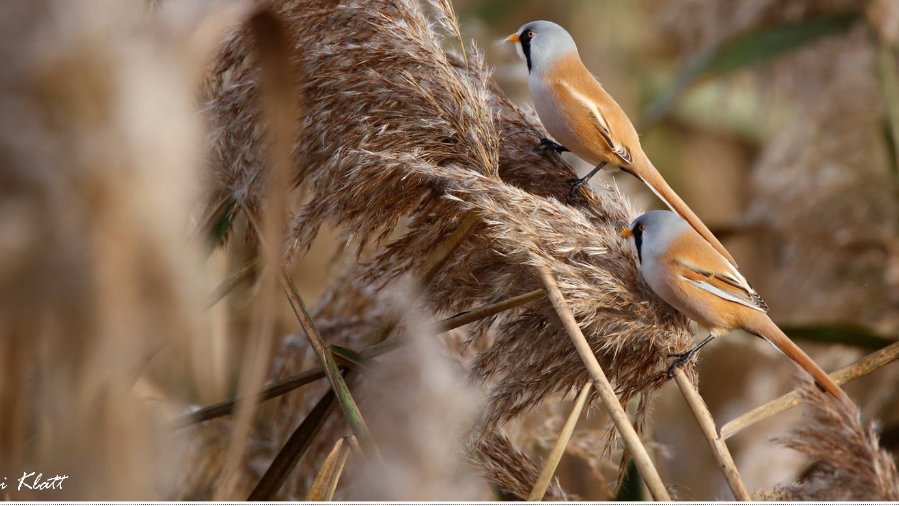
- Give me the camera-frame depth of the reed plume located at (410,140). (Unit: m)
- The camera is 0.500 metres from the reed plume located at (410,140).
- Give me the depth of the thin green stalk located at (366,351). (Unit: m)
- The camera is 0.482 metres from the thin green stalk located at (366,351).
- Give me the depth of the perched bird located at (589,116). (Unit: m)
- The camera is 0.542 metres from the perched bird located at (589,116).
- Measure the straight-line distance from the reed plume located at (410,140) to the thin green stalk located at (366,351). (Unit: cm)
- Roughly 8.6 centimetres.
